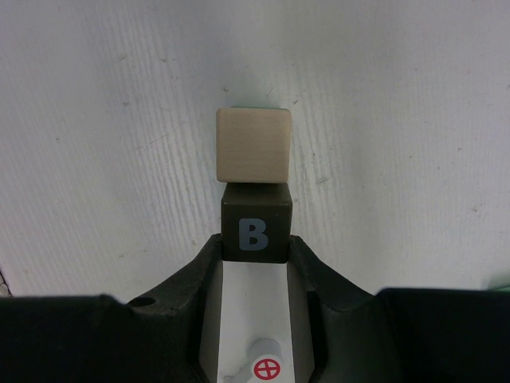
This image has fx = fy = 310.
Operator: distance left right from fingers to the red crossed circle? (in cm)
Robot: right by 0.5 cm
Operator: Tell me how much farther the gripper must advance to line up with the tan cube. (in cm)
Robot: 1.7 cm
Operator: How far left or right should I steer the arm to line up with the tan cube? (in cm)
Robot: left by 0.2 cm
